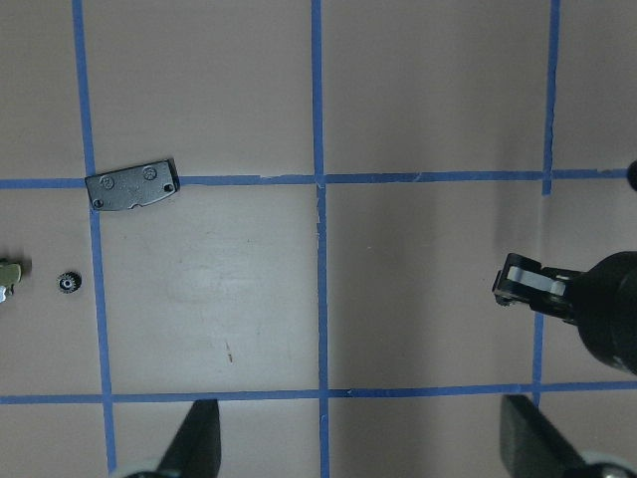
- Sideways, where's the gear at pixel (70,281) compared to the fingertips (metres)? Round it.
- Roughly 0.28 metres left.
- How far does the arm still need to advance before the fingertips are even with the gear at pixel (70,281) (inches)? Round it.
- 13 inches more.
